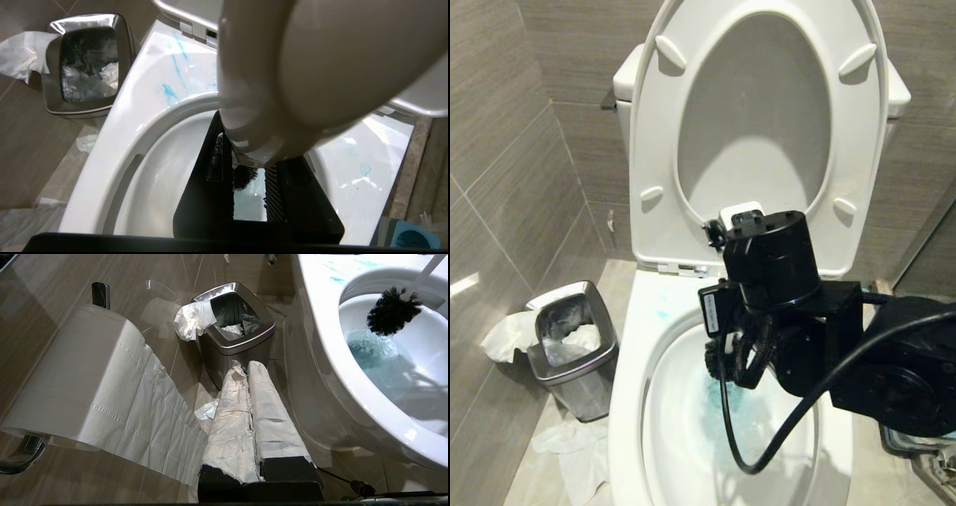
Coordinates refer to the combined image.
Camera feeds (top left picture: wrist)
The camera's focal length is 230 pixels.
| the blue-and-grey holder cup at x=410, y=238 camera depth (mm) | 510 |
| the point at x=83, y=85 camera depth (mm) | 496 |
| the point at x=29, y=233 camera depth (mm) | 532 |
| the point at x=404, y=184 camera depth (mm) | 647 |
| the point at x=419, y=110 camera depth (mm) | 263 |
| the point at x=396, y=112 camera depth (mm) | 289 |
